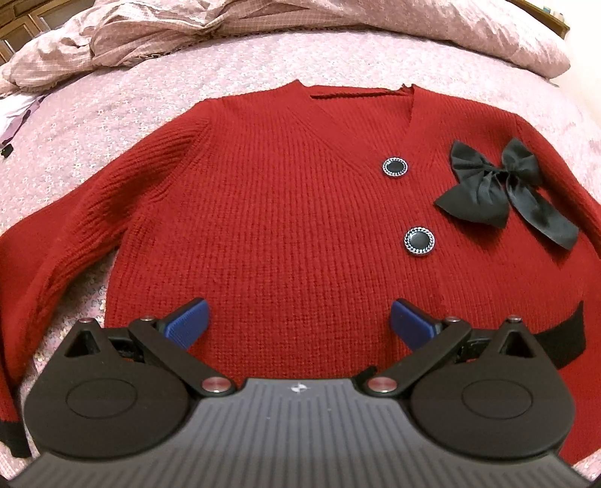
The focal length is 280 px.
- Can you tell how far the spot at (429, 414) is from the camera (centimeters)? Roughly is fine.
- Close to 5cm.
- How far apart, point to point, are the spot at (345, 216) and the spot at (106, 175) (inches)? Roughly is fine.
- My estimate is 7in.
